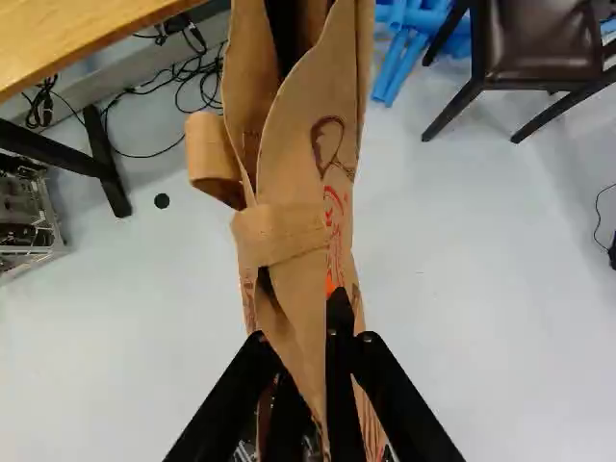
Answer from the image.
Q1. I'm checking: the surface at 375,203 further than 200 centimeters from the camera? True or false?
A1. False.

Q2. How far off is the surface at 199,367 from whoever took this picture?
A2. Approx. 105.6 centimeters.

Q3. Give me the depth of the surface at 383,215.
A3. Approx. 107.3 centimeters.

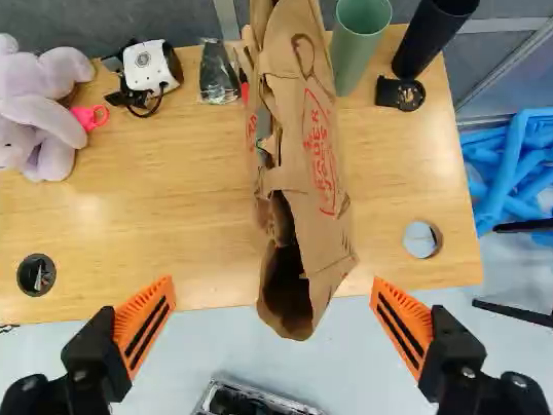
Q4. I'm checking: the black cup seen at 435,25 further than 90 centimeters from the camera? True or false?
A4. False.

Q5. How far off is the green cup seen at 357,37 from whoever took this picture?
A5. Approx. 41.1 centimeters.

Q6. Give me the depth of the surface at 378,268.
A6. Approx. 49.6 centimeters.

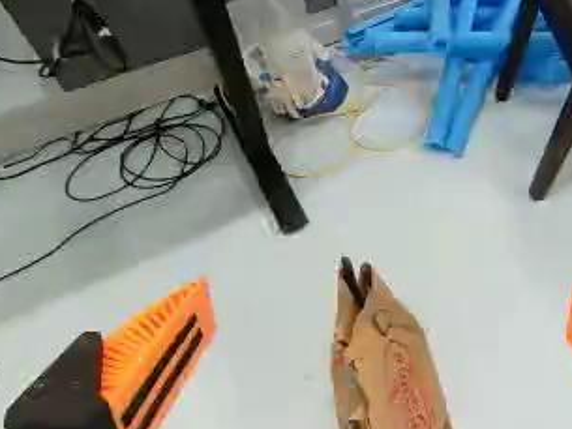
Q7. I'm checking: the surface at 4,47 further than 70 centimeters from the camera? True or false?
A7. True.

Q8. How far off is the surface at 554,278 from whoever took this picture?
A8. Approx. 91.1 centimeters.

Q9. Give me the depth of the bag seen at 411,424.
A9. Approx. 63.4 centimeters.

